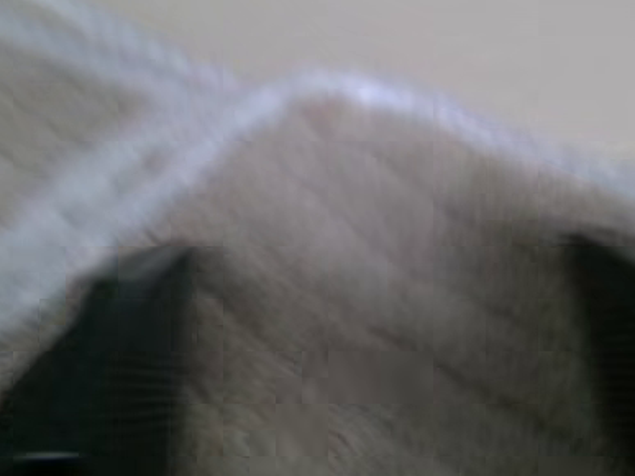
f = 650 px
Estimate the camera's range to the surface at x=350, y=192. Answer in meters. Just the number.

0.115

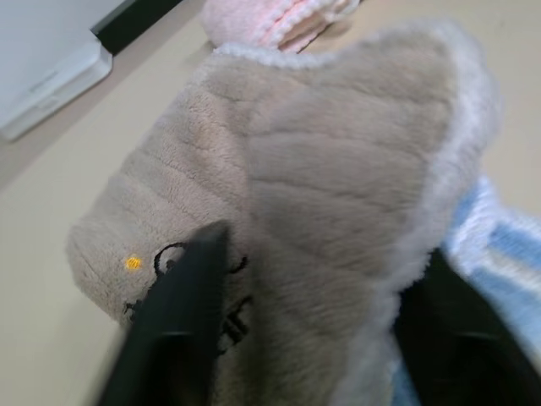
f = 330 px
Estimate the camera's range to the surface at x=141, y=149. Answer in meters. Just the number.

0.139

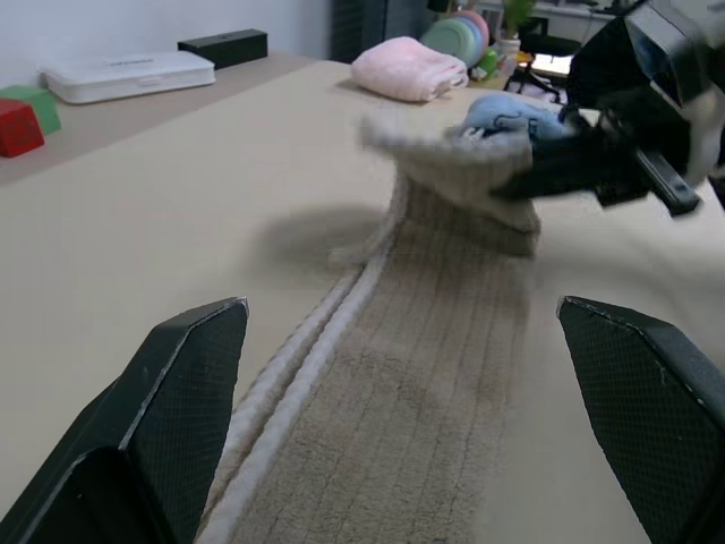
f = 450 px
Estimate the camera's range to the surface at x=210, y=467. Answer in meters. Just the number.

0.077

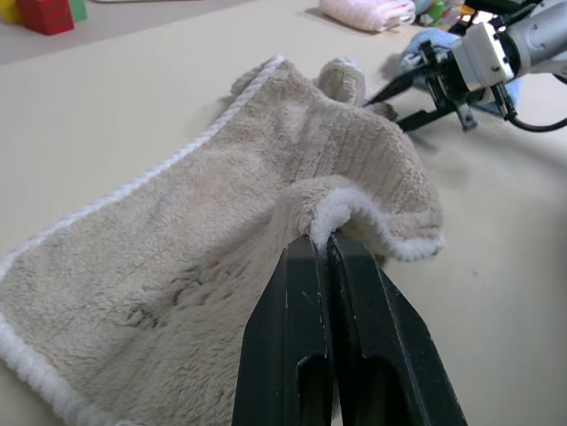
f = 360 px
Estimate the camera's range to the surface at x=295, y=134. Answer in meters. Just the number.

0.287

